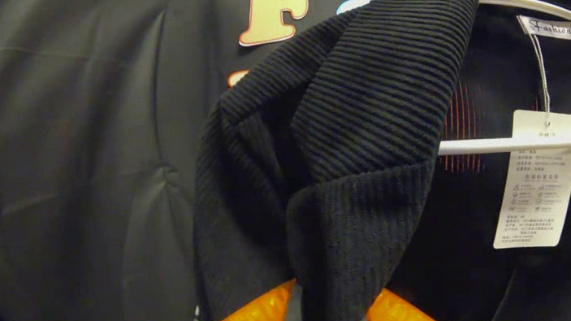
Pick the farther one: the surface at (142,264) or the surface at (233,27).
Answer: The surface at (233,27)
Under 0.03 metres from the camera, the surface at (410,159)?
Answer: Nope
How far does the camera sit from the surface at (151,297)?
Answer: About 0.598 metres
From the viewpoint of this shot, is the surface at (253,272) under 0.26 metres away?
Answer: Yep
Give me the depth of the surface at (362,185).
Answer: About 0.086 metres
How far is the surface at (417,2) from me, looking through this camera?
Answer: About 0.081 metres
